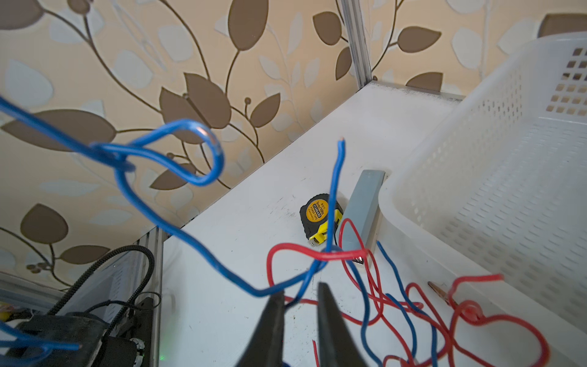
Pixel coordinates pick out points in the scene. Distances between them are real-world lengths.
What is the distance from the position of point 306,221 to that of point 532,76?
38.2 cm

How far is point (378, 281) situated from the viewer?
10.65 inches

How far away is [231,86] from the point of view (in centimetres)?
50.8

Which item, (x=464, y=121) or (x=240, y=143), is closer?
(x=464, y=121)

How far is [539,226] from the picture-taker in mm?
237

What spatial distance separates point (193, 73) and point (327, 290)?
1.708ft

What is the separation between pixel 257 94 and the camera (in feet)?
1.791

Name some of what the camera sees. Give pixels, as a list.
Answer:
- blue cable (298, 297)

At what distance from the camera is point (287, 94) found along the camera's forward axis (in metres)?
0.585

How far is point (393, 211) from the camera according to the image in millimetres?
211

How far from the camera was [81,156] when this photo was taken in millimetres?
429

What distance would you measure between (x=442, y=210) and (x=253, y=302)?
0.305 meters

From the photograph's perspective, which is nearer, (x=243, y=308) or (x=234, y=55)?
(x=243, y=308)

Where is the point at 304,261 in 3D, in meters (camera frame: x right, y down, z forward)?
(0.006, 0.125, 0.332)

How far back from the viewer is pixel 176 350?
32.4 centimetres

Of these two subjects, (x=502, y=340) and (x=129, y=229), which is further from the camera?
(x=129, y=229)

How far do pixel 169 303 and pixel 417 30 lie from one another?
2.398 ft

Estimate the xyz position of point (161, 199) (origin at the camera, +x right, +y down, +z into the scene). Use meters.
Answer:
(-0.370, 0.053, 0.544)
